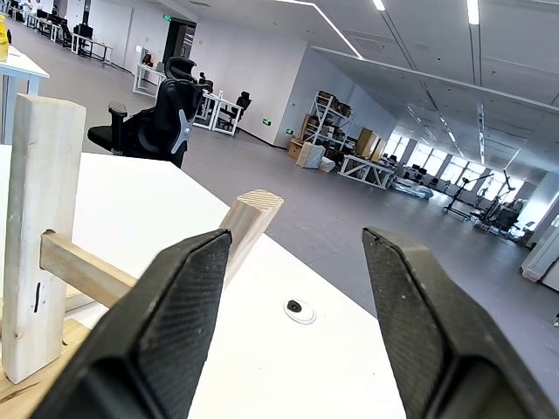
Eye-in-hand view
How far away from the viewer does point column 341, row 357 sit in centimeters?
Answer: 39.5
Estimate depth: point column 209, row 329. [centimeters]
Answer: 8.2
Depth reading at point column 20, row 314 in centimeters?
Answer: 18.2
